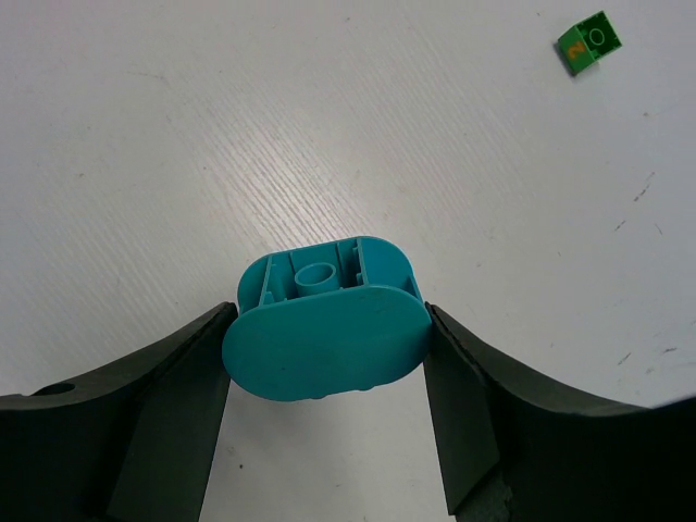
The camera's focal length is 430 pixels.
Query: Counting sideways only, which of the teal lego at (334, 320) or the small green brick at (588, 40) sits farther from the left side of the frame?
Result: The small green brick.
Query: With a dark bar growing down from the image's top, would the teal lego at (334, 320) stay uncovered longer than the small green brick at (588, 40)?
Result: Yes.
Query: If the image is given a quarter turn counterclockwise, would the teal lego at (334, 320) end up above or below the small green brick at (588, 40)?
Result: Below.
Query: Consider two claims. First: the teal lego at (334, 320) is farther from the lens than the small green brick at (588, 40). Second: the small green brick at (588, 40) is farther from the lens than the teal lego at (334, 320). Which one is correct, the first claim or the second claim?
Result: The second claim.
